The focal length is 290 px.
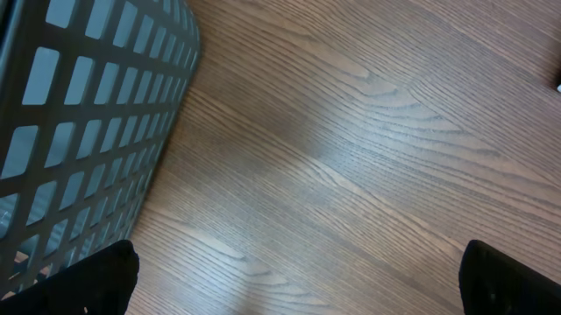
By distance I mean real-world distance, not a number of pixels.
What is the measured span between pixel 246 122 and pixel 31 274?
241mm

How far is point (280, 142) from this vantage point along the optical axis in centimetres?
35.6

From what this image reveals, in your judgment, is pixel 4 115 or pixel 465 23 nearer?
pixel 4 115

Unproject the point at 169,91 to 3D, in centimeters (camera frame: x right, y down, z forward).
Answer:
(-11.0, -6.6, 27.8)

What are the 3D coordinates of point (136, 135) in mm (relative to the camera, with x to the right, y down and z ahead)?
(-125, -20, 242)

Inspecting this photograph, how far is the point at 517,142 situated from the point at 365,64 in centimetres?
20.5

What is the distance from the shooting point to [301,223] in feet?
1.217

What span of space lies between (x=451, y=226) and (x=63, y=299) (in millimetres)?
399

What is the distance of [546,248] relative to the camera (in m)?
0.355

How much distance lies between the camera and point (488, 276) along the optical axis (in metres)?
0.081

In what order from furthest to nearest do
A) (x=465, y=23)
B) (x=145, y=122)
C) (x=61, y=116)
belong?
1. (x=465, y=23)
2. (x=145, y=122)
3. (x=61, y=116)

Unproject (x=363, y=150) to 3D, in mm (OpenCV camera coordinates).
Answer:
(100, -9, 351)

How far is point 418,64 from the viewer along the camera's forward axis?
33.0cm

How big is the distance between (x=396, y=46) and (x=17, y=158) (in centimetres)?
34.8

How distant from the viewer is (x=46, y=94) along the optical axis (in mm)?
126

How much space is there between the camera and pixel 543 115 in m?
0.330

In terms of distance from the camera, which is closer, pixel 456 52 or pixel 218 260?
pixel 456 52

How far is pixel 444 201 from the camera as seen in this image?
0.354 m

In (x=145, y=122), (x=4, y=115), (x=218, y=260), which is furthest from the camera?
(x=218, y=260)

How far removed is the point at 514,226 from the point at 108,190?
455 millimetres

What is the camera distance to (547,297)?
66mm

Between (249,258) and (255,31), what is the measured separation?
290 millimetres

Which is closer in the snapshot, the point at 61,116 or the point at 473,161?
the point at 61,116
